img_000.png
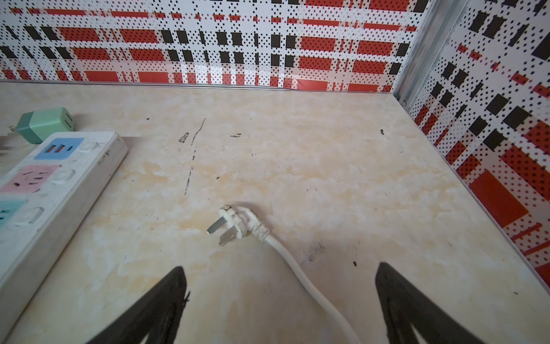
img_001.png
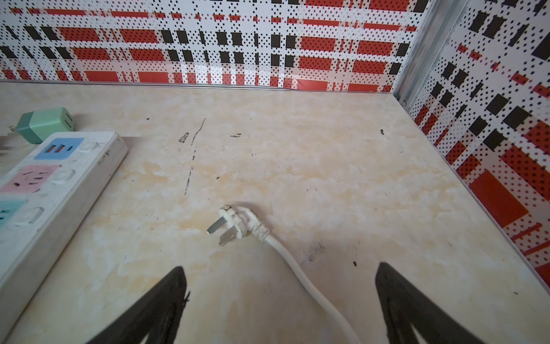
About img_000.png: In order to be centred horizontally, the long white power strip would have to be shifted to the right.
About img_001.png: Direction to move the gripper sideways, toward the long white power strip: left.
